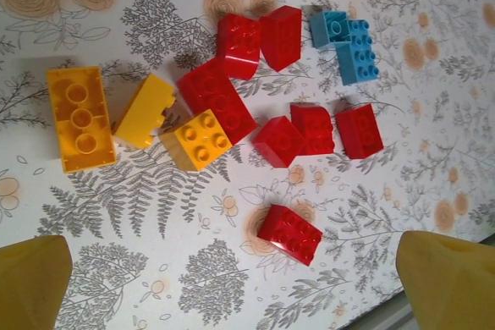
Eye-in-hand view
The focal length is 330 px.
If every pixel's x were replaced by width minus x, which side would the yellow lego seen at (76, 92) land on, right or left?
right
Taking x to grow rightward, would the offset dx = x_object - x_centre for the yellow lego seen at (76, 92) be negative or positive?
negative
